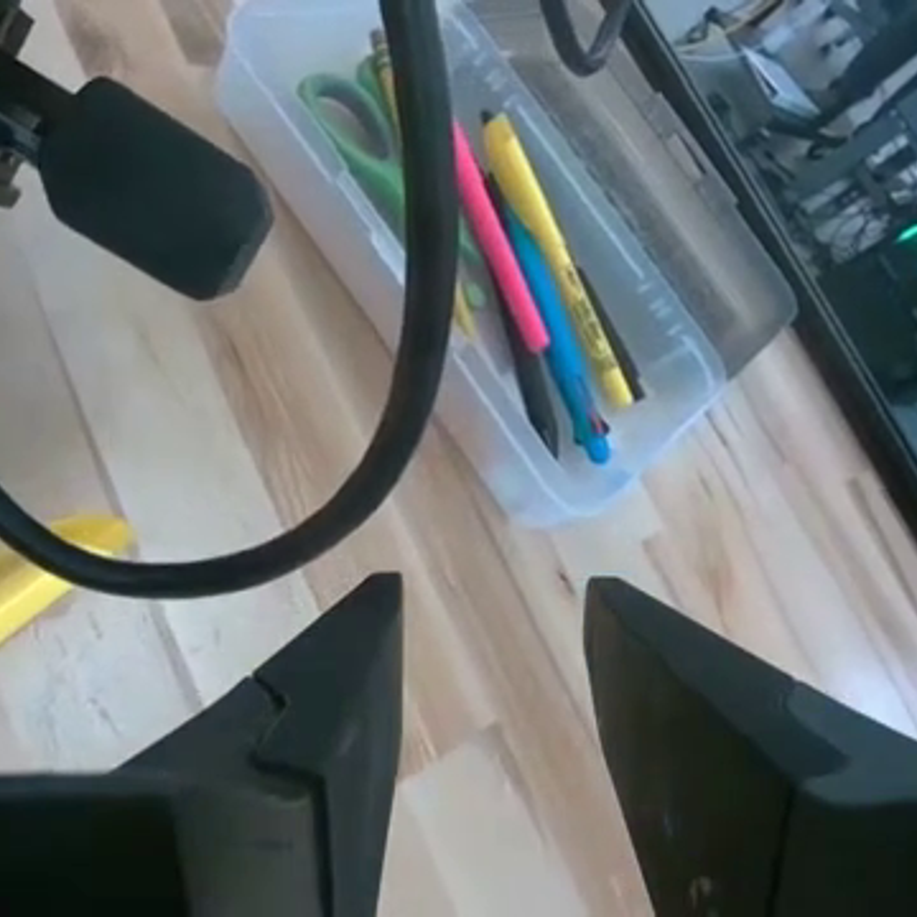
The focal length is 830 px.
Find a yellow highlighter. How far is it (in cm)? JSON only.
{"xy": [505, 154], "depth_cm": 35.1}
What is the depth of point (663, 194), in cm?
46.5
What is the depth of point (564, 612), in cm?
30.0
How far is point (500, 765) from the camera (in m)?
0.256
